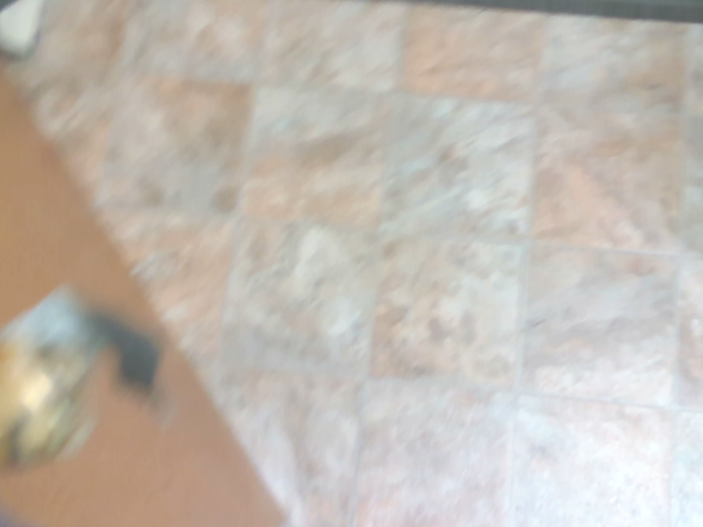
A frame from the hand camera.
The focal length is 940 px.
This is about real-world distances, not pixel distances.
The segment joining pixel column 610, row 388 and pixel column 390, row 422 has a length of 0.3 m.
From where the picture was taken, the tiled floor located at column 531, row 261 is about 1.3 m away.
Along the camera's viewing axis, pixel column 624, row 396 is 1.3 m out.
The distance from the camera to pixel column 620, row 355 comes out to 1.3 m.
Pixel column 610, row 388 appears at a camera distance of 1.3 m.
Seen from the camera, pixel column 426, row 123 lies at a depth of 1.4 m.
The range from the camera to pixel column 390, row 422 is 1.3 m.
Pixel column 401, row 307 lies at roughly 1.3 m from the camera.
